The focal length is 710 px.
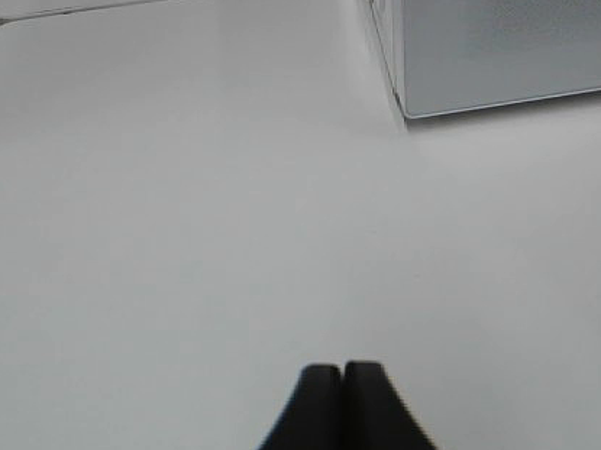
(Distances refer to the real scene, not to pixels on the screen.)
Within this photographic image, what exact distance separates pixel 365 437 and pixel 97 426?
352 millimetres

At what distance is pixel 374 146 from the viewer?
0.535 metres

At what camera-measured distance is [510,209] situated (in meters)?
0.476

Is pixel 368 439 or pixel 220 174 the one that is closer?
pixel 368 439

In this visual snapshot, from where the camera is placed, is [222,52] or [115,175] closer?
[115,175]

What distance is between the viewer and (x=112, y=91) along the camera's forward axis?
2.042 feet

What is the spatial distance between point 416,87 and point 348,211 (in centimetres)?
10.3

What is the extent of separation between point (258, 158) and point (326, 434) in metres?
0.459

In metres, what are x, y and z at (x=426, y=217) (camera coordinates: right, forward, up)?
(0.085, 0.480, 0.005)

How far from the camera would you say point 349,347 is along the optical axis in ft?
1.379

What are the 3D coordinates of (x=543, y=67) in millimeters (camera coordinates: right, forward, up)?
(173, 501, 112)

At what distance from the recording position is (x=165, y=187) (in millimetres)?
534

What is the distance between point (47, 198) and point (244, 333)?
0.203m

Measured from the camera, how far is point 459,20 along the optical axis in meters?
0.469

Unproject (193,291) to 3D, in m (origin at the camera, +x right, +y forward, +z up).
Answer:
(-0.069, 0.465, -0.043)

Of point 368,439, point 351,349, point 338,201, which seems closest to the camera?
point 368,439

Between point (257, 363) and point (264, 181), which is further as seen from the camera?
point (264, 181)

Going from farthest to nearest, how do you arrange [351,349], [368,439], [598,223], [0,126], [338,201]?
[0,126], [338,201], [598,223], [351,349], [368,439]

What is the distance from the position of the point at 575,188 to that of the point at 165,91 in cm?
34.1

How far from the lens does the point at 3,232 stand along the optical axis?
20.65 inches

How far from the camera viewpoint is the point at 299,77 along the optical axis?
604 millimetres

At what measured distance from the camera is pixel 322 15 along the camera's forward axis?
26.02 inches

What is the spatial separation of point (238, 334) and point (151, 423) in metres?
0.071
